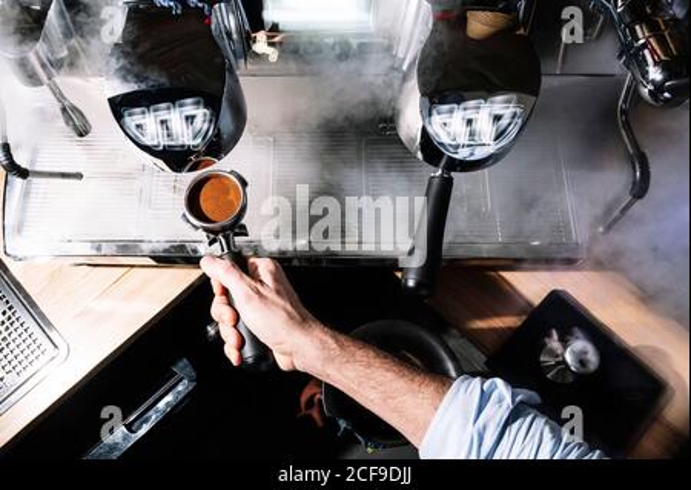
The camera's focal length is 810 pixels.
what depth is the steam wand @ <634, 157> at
84.4 cm.
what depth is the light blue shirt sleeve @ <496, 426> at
77.6 cm.
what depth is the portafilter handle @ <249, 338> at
86.1 cm.
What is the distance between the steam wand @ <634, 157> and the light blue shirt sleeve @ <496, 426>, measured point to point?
31.7 cm.
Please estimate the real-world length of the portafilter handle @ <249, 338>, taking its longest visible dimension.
15.1 cm.
